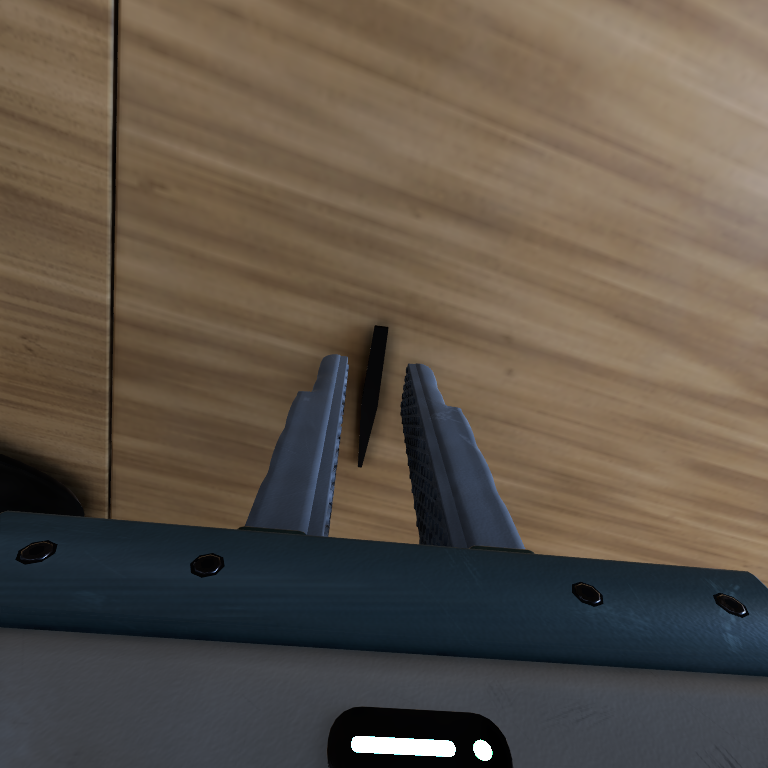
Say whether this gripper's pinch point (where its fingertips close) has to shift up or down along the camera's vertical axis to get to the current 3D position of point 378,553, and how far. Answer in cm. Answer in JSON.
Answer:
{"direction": "down", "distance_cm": 2.7}

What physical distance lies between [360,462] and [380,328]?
91 mm

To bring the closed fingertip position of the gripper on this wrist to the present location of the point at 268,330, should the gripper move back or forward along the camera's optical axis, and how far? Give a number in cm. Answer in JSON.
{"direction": "forward", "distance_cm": 3.0}

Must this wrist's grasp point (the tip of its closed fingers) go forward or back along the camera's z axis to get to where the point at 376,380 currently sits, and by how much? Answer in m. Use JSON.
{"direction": "forward", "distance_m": 0.040}

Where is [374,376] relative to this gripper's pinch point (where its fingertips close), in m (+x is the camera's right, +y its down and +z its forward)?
(-0.001, -0.004, 0.038)

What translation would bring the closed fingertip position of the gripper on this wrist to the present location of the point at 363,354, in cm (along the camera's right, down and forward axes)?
(-0.7, -1.6, 3.8)

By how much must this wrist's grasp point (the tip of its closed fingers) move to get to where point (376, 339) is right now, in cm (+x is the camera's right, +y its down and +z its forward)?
(0.0, -2.3, 2.7)

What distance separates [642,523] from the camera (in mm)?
323

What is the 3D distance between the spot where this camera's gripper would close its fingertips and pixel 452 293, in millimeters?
61

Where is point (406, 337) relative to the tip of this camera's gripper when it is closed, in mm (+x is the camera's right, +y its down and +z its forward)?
(16, -24, 32)

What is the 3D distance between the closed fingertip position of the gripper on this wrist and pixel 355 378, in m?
0.048

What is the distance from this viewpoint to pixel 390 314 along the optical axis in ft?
0.764

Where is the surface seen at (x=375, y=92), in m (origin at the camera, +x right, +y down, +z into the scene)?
(-0.003, -0.114, 0.180)

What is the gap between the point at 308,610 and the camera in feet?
0.206

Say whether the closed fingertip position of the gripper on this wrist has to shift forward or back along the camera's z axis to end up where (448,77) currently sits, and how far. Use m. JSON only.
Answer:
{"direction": "back", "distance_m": 0.031}

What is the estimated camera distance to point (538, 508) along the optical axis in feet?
1.030

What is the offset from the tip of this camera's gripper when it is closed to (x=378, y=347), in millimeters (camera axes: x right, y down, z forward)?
(1, -19, 30)

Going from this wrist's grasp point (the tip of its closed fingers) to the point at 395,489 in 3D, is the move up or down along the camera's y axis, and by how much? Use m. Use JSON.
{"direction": "down", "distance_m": 0.069}
